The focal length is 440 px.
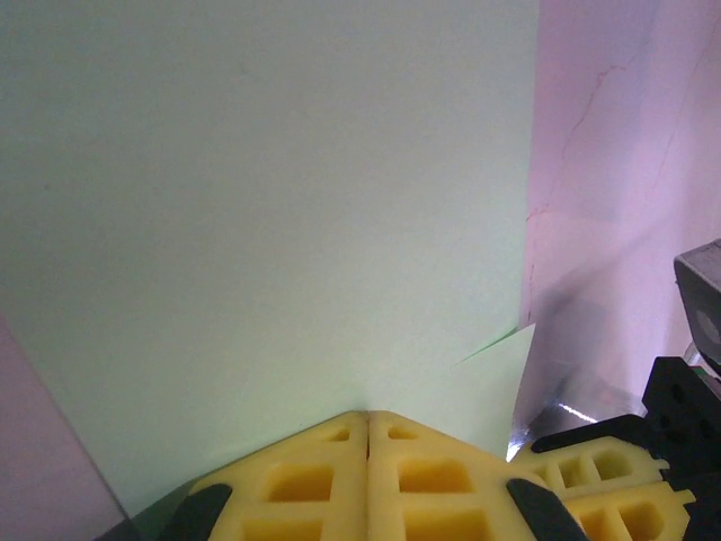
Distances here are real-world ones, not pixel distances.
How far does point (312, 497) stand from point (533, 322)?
0.102 meters

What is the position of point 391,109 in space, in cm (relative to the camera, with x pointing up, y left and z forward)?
(2.8, -0.5, 7.7)

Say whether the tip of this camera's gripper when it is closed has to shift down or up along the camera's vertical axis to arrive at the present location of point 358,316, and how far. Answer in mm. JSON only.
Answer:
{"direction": "up", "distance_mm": 26}

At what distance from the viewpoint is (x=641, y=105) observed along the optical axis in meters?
0.168

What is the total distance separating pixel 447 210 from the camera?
0.097 m

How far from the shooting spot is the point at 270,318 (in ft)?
0.231

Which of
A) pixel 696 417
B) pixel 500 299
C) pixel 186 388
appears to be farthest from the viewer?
pixel 696 417

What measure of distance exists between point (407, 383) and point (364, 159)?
0.054m

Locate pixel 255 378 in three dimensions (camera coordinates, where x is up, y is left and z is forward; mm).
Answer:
(-17, 17, 71)

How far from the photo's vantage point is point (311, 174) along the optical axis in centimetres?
6.9

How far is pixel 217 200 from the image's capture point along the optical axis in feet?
0.194

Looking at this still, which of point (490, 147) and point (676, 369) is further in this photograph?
point (676, 369)

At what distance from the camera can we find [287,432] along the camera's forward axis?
8.0 cm

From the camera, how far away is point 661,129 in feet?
0.641

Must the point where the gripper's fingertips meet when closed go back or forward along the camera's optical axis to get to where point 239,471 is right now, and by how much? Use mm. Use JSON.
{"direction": "back", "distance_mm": 26}

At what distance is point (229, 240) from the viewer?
62mm

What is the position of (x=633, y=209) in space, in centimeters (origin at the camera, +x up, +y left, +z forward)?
(2.7, -12.2, 19.6)

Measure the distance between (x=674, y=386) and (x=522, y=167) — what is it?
0.351 feet

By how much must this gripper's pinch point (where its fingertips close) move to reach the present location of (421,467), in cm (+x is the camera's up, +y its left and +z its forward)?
(0.3, -0.8, -2.2)

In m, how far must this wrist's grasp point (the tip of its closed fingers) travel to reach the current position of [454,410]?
0.039

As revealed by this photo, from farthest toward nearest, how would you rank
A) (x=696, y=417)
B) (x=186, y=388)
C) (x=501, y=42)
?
(x=696, y=417)
(x=501, y=42)
(x=186, y=388)

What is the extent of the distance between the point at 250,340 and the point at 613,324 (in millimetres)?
212

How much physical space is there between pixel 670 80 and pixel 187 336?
0.720ft

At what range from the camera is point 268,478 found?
68 mm

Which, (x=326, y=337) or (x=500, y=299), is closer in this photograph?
(x=326, y=337)
